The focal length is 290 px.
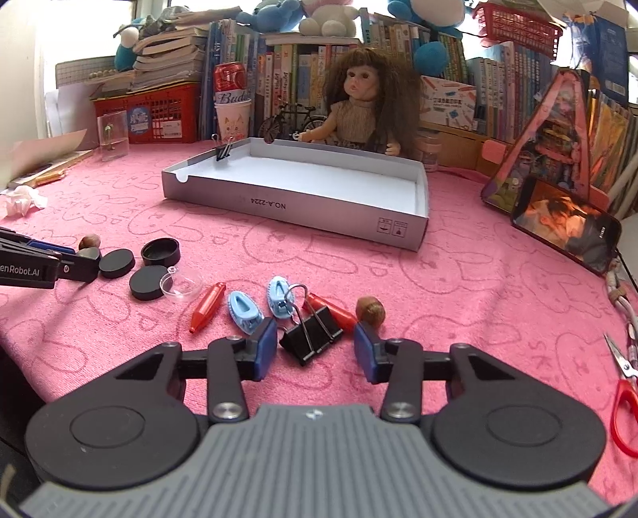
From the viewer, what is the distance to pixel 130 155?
0.557 m

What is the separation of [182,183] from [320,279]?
20.7cm

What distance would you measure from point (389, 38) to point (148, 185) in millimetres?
572

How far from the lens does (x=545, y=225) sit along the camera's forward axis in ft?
1.044

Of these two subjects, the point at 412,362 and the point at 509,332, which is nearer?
the point at 412,362

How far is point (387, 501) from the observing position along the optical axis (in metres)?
0.033

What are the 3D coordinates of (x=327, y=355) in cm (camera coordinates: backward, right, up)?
(-16.7, 0.7, -6.0)

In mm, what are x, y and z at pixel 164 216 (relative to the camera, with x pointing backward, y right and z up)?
(-298, -167, 41)

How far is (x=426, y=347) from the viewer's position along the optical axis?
0.573 feet

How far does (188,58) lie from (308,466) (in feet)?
2.462

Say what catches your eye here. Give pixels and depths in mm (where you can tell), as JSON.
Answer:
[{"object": "black binder clip", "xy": [310, 332], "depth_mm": 167}, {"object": "doll", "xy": [358, 103], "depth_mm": 483}, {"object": "clear plastic dome", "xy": [182, 287]}, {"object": "empty grey box tray", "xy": [294, 203], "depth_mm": 286}, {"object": "phone", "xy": [566, 228], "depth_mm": 296}]

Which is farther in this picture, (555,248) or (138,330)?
(555,248)

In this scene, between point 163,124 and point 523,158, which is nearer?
point 523,158

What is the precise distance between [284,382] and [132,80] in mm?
820

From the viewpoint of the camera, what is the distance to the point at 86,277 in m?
0.191

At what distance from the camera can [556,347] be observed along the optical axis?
16.8 cm

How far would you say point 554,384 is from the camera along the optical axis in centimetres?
14.0

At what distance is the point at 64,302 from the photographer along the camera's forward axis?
0.172 metres
